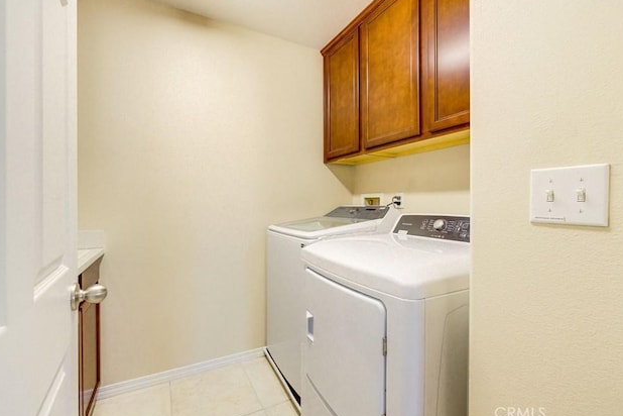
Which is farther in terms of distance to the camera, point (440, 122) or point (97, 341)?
point (97, 341)

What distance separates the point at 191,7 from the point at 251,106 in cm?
69

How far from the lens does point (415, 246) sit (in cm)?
125

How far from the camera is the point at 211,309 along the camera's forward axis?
6.31 feet

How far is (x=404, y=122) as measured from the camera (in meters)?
1.53

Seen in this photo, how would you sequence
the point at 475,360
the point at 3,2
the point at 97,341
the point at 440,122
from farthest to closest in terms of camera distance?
the point at 97,341 > the point at 440,122 > the point at 475,360 > the point at 3,2

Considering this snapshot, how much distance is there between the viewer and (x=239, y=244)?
2013 mm

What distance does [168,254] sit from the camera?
5.93 ft

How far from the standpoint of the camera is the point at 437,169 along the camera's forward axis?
1.72 m

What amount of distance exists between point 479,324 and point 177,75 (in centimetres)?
208

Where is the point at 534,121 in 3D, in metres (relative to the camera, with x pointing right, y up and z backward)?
(0.48, 0.19, -0.58)

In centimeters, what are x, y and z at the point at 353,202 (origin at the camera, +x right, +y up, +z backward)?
(38, 5, -246)

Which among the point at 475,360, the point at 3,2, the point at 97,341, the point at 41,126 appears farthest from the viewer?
the point at 97,341

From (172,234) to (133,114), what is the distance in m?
0.79

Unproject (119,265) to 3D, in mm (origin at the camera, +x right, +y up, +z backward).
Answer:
(-1178, -350, -1676)

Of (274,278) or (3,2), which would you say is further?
(274,278)

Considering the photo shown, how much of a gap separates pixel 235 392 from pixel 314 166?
1.69 metres

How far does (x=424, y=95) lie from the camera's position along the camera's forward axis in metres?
1.42

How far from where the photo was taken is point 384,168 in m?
2.13

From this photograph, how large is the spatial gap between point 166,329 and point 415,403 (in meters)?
1.65

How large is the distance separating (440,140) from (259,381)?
187 centimetres

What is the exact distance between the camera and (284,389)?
1.73 meters
